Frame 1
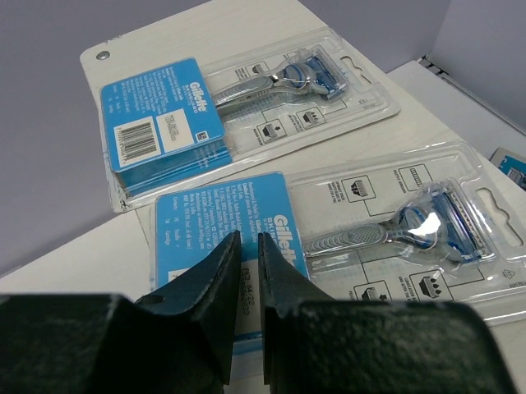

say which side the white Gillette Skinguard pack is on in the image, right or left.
left
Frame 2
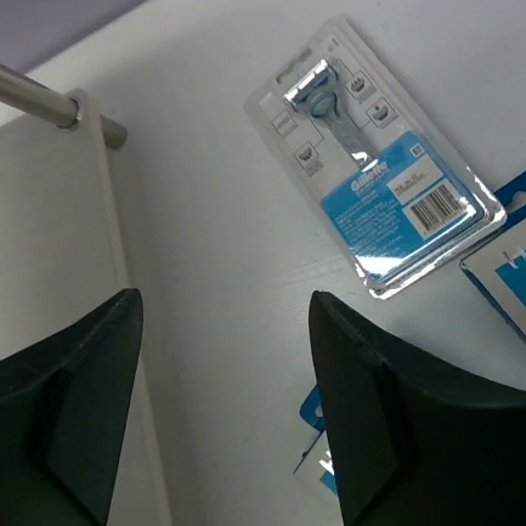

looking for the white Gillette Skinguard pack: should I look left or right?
right
